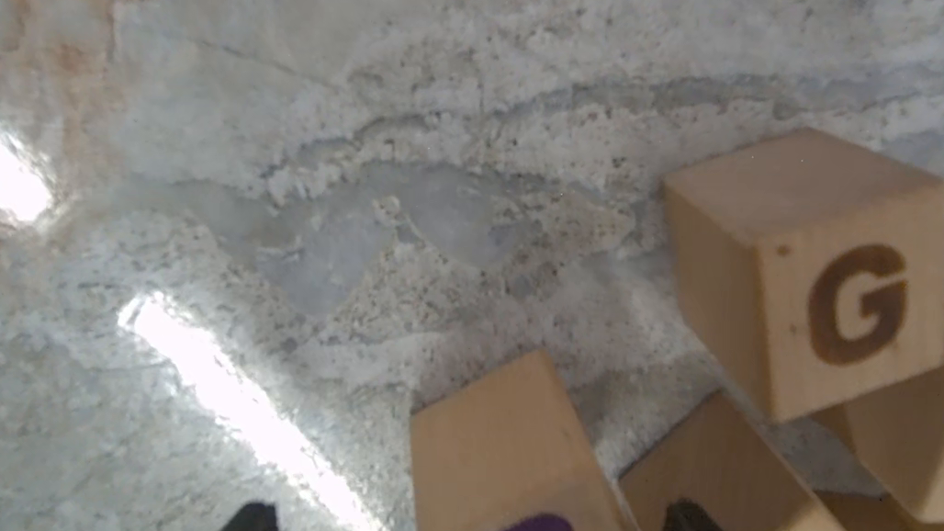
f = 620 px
Assuming grippers parked at each side edge of the image and the closer one picks things up, will the right gripper pick up the light-wood letter block @ (x=710, y=462)?

yes

Turn the image a quarter turn counterclockwise. Which of the light-wood letter block @ (x=710, y=462) or the wooden block @ (x=808, y=229) would then be further left?

the wooden block

After applying np.flipud to the image, which would appear lower, the light-wood letter block @ (x=710, y=462) or the wooden block @ (x=808, y=229)?

the wooden block

